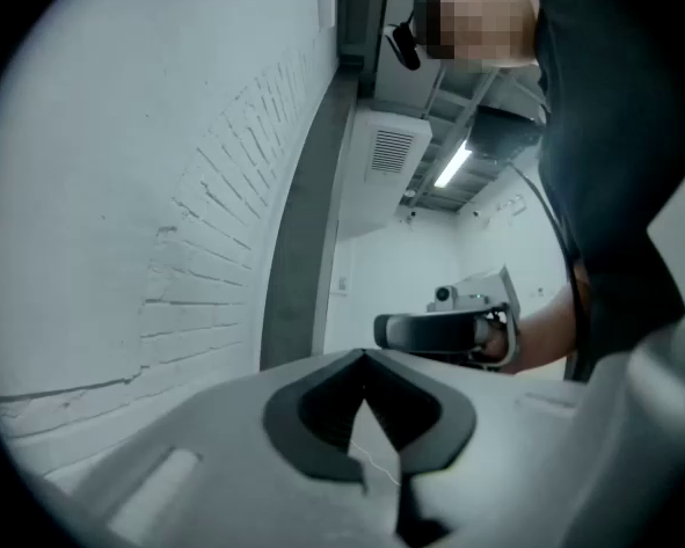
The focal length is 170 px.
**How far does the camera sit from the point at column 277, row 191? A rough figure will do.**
~26 in

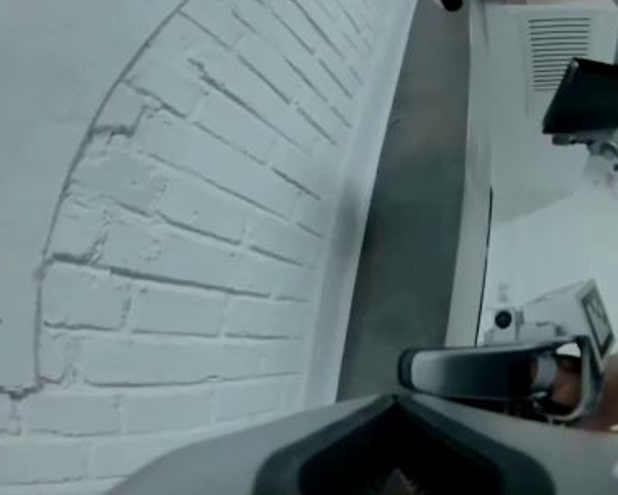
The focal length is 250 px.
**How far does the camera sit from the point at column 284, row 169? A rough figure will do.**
~16 in

